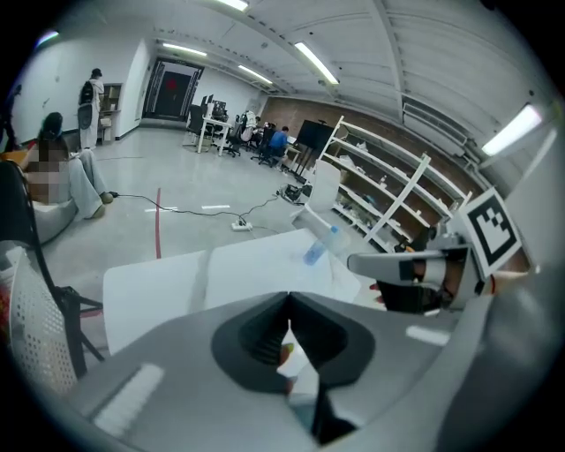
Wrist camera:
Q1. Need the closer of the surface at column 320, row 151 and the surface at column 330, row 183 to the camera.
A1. The surface at column 330, row 183 sits closer.

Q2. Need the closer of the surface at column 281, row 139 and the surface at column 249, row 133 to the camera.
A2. The surface at column 249, row 133 sits closer.

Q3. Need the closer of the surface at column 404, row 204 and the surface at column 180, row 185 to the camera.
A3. The surface at column 180, row 185 sits closer.

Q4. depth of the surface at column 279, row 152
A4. Depth: 11.4 ft.

